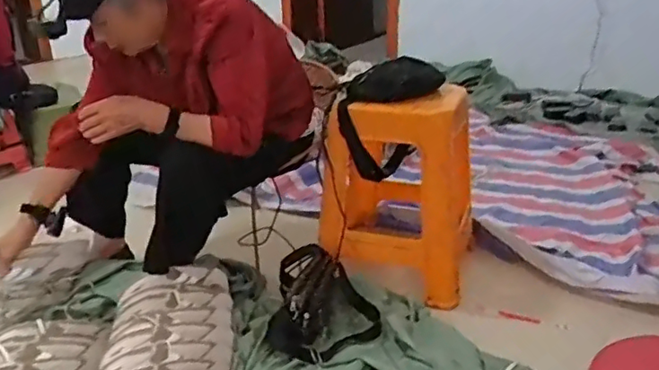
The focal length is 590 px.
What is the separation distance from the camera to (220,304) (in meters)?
1.215

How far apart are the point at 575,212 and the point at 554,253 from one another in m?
0.233

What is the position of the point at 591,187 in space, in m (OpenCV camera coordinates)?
(0.809, 0.007, 1.834)

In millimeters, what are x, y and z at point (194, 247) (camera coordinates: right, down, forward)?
(-294, 136, 1293)

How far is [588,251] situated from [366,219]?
1.971 ft

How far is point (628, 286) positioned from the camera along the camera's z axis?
1309 mm

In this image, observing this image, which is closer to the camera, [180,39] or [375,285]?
[180,39]

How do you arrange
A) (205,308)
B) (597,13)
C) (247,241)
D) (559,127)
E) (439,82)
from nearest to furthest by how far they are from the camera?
1. (205,308)
2. (439,82)
3. (247,241)
4. (559,127)
5. (597,13)

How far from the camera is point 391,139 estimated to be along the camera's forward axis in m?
1.428

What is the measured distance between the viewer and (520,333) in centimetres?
141.2

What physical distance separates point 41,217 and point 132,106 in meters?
0.380

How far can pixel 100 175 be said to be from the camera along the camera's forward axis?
138.8 cm

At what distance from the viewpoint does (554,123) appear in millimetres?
2308

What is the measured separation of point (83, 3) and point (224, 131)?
348 mm

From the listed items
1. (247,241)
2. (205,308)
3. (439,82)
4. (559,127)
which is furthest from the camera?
(559,127)

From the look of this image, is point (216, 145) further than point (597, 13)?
No

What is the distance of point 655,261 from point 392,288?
0.616m

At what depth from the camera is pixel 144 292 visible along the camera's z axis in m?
1.172

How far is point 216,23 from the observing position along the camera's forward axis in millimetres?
1220

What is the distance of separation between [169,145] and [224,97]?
150 mm

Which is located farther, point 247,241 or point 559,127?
point 559,127

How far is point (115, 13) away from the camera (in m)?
1.129

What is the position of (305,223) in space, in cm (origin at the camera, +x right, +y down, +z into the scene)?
(-7.0, 11.2, 174.3)
